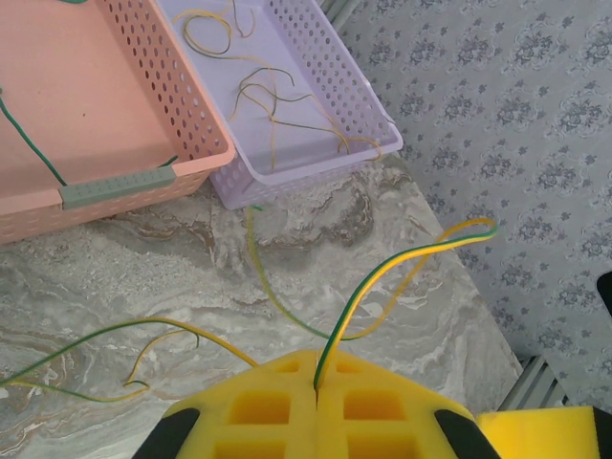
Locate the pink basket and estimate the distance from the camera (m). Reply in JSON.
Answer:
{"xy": [182, 105], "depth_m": 0.364}

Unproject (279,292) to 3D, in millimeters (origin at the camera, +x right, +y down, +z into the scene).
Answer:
(-33, 65, 395)

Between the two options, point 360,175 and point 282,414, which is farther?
point 360,175

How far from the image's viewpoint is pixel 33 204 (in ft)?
0.749

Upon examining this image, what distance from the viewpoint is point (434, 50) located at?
623mm

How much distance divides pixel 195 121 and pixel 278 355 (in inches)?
9.37

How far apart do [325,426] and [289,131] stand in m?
0.474

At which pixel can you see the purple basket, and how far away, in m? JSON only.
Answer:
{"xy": [335, 67], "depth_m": 0.536}

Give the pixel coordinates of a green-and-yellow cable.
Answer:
(378, 272)

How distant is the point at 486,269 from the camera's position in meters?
0.654

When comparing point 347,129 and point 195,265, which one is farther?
point 347,129

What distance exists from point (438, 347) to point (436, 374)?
0.120 ft

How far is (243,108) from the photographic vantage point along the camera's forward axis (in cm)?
47.3

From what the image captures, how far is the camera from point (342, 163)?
41.0cm

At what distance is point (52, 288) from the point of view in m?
0.285

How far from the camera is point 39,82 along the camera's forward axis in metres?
0.343

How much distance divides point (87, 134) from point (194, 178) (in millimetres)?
111

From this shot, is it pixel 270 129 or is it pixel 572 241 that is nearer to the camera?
pixel 270 129

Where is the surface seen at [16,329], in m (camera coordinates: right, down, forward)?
(-0.208, 0.070, 0.263)

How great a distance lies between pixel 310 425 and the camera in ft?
0.195
